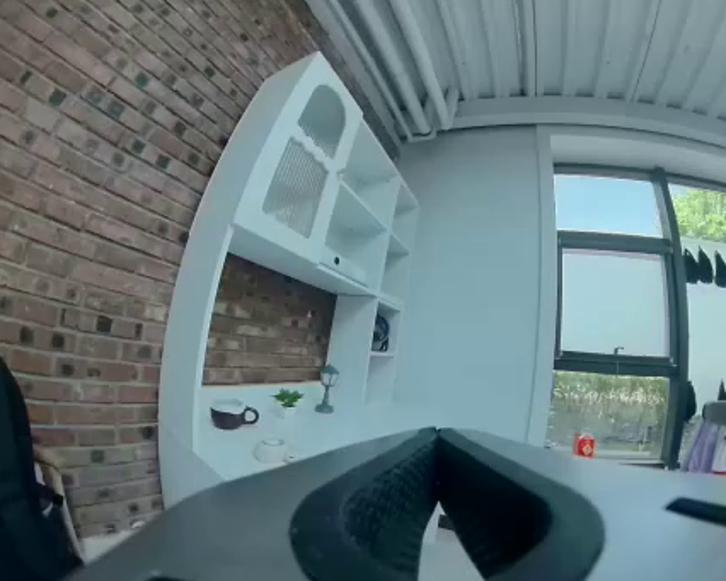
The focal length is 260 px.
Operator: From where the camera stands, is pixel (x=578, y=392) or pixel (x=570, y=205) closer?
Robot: pixel (x=578, y=392)
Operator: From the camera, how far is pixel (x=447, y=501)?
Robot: approx. 3.4 inches
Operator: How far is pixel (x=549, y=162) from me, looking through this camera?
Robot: approx. 52.0 inches
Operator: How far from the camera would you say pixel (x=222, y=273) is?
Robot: approx. 35.4 inches
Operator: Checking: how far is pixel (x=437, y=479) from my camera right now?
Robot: approx. 3.6 inches
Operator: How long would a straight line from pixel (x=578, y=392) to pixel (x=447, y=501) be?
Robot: approx. 74.3 inches
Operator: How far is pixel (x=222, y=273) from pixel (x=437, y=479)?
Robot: approx. 38.3 inches
